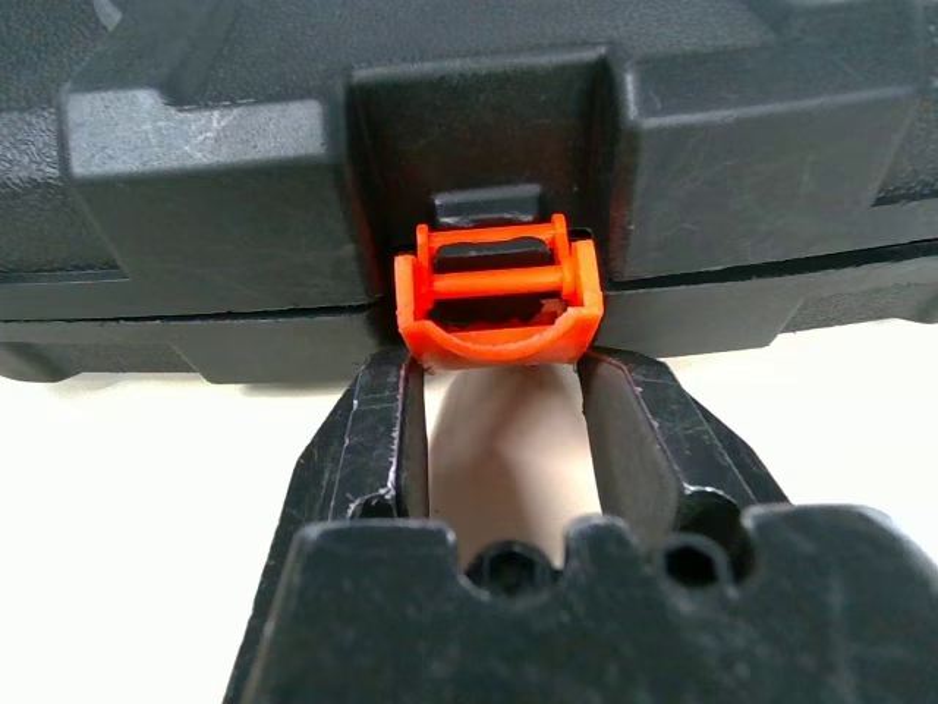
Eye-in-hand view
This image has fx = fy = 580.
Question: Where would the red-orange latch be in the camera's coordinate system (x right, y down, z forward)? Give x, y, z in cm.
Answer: (1.3, -0.2, 7.9)

